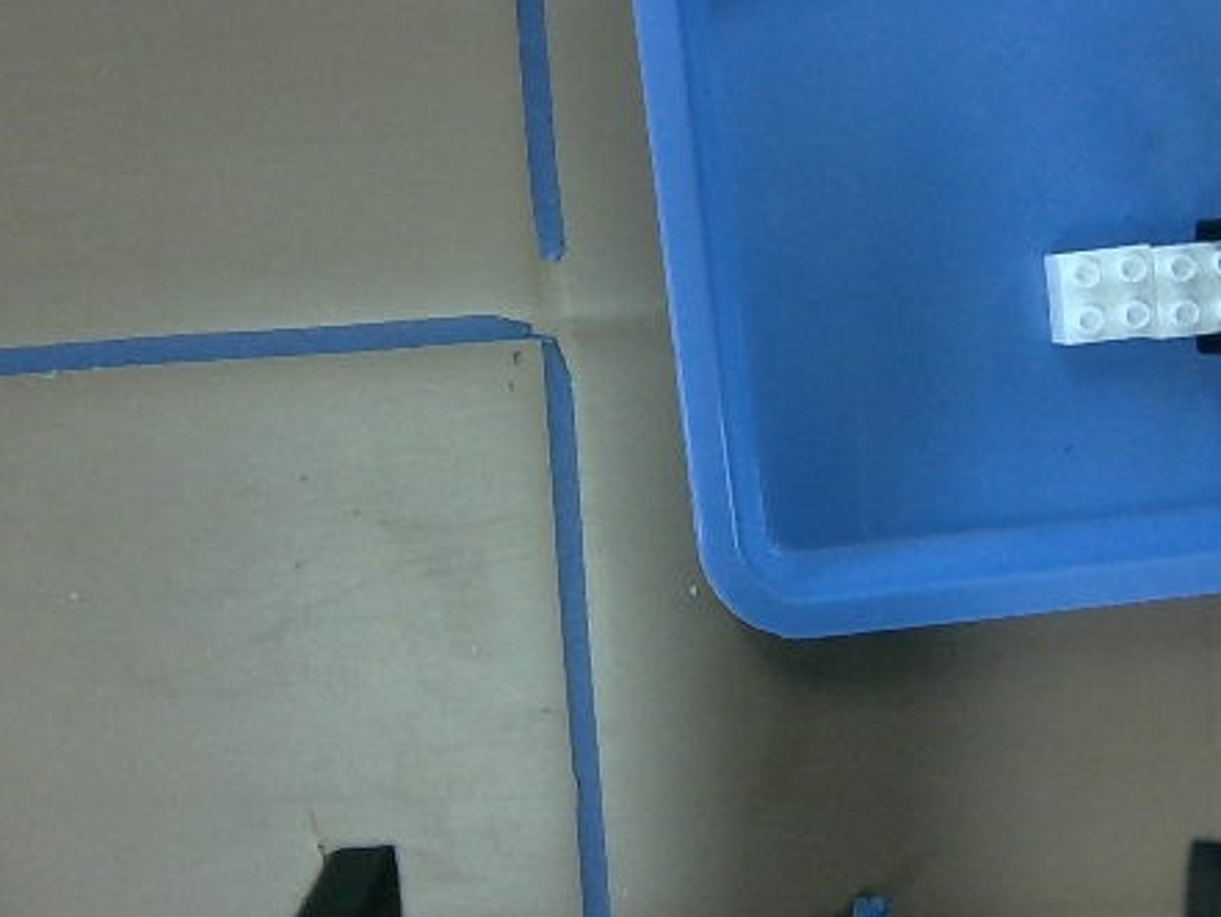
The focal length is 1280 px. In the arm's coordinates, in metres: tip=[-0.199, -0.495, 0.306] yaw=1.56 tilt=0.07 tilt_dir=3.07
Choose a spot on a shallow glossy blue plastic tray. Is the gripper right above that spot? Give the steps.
Shallow glossy blue plastic tray: pixel (948, 59)
Spot straight below the gripper: (740, 530)
Gap right in the picture ≈ 0.078 m
Gap up in the picture ≈ 0.165 m
Picture right, in the arm's axes = (cos(yaw), sin(yaw)) = (cos(1.56), sin(1.56)) = (0.011, 1.000)
Picture up, in the arm's axes = (-sin(yaw), cos(yaw)) = (-1.000, 0.011)
Move = gap right × picture right + gap up × picture up = 0.078 × (0.011, 1.000) + 0.165 × (-1.000, 0.011) = (-0.164, 0.080) m
Goal = tip + move = (-0.199, -0.495) + (-0.164, 0.080) = (-0.363, -0.415) m
Distance to move = √((-0.164)² + 0.080²) = 0.182 m
Lined up (within 0.02 m)? 0.182 ≥ 0.02, so no
